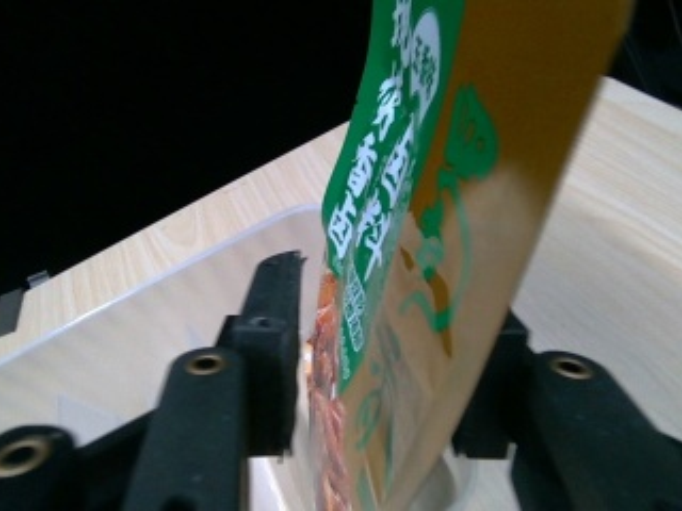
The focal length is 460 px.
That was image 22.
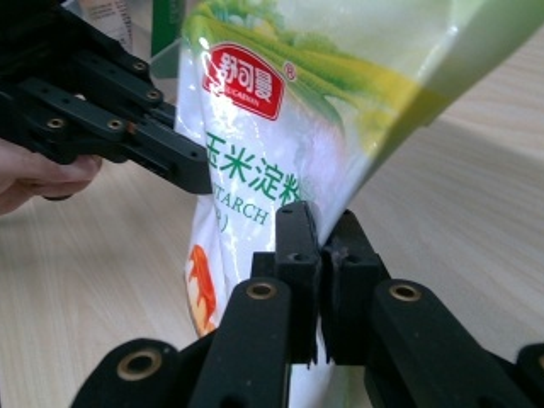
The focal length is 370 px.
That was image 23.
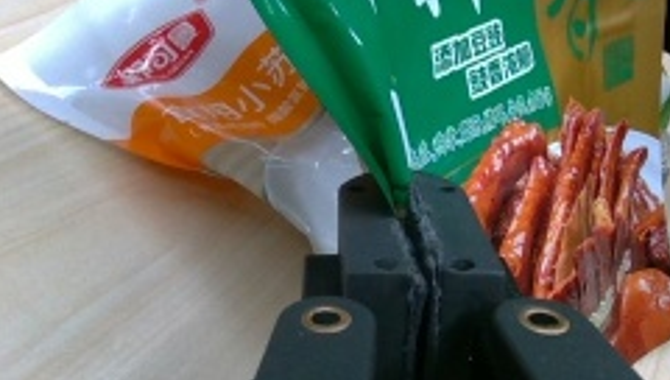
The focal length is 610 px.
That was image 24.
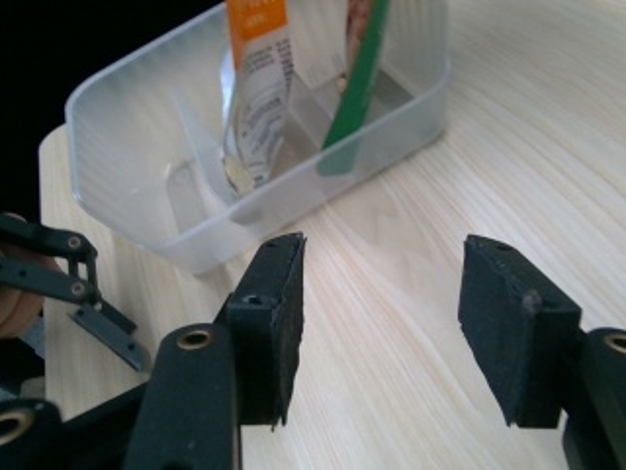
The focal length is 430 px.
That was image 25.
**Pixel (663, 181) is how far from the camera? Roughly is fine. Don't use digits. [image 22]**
Twelve inches

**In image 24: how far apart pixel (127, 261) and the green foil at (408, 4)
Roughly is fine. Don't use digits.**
Five inches

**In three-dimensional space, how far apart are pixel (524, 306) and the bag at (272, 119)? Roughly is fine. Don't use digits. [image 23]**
Six inches

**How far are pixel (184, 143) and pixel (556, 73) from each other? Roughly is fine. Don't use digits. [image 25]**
Twelve inches

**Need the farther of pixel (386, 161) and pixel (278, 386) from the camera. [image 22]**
Pixel (386, 161)

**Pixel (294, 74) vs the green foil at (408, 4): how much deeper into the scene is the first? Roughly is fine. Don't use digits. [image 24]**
Four inches

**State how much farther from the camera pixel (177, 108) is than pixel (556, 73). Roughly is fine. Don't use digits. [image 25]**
Two inches

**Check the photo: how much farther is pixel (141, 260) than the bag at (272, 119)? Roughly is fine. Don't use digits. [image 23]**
Six inches

